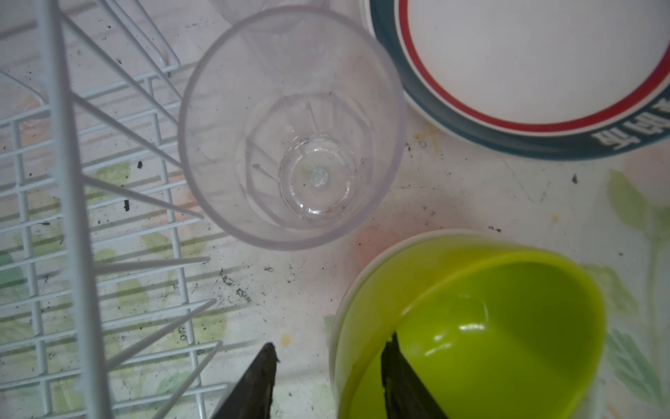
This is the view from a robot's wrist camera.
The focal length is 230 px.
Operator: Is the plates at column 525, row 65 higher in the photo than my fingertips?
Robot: yes
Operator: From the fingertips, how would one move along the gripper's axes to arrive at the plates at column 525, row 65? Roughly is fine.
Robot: 111 millimetres to the right, 101 millimetres up, 89 millimetres forward
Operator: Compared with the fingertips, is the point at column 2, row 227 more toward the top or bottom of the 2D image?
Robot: top
